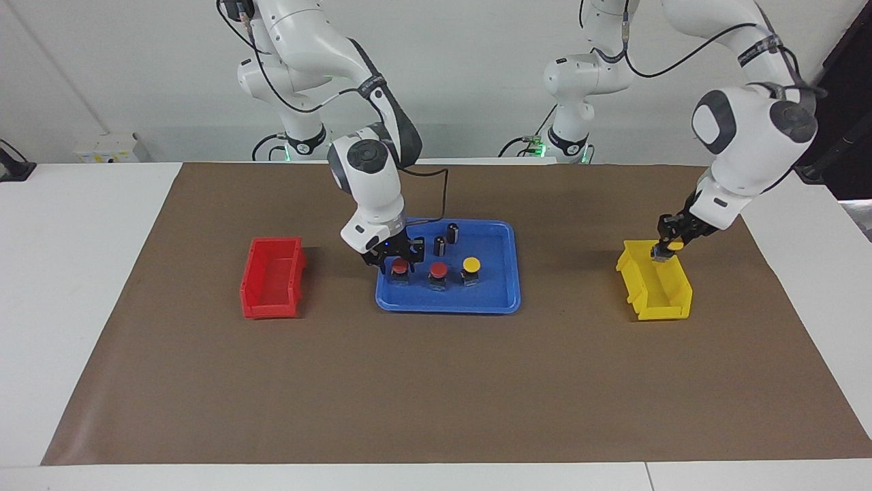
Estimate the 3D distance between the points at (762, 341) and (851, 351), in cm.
20.0
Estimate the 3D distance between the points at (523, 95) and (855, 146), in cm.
107.1
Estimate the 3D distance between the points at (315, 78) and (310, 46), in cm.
41.9
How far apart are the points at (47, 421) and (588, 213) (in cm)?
128.9
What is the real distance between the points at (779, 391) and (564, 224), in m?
0.577
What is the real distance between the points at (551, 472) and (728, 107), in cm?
68.9
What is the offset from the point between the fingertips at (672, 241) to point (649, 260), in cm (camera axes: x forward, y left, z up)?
15.9, -3.2, -4.6
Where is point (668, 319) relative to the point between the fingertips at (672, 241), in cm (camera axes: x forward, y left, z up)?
6.9, -3.0, -17.7
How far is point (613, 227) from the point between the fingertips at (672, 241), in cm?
23.5
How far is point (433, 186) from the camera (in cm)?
119.8
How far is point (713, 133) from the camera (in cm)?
67.2
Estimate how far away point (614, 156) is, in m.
2.100
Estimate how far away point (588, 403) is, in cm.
85.5
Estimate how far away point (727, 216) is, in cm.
67.3
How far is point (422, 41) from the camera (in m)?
1.580
